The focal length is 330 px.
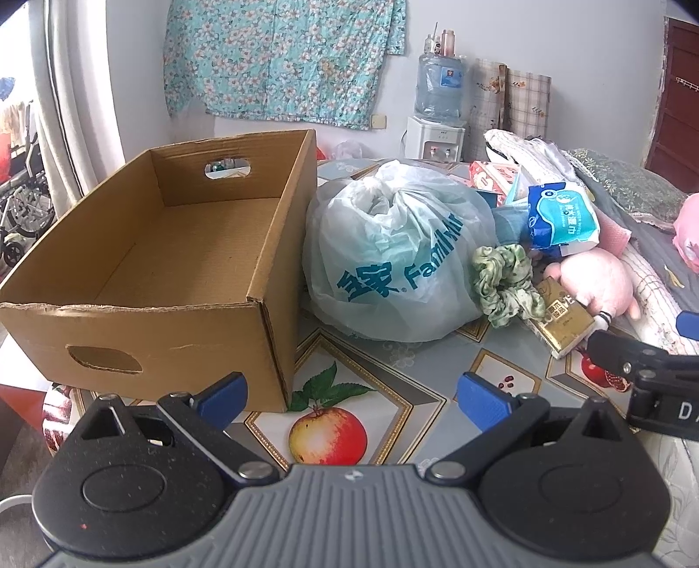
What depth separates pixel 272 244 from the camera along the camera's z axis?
0.684 ft

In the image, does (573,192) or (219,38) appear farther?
(219,38)

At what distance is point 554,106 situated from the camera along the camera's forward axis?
5.274ft

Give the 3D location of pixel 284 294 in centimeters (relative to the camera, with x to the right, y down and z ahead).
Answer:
(-5.0, -0.3, 22.9)

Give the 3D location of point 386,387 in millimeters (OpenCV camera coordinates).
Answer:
(27, 75, 269)

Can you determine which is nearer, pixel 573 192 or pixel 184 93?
pixel 573 192

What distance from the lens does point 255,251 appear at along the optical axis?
408 mm

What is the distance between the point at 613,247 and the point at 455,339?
28.1cm

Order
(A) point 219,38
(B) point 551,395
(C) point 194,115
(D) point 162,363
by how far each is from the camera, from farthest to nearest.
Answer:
(C) point 194,115
(A) point 219,38
(B) point 551,395
(D) point 162,363

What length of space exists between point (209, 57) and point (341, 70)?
761 millimetres

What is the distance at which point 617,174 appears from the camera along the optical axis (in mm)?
562

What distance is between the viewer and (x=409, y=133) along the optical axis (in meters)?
1.732

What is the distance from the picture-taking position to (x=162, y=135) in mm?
1466

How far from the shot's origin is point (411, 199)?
0.984 feet

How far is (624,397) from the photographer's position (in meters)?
0.245

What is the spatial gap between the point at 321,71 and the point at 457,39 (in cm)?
81.1

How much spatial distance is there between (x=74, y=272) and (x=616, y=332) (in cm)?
66.9

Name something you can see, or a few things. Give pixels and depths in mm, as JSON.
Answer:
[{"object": "cardboard box", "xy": [144, 271], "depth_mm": 377}]
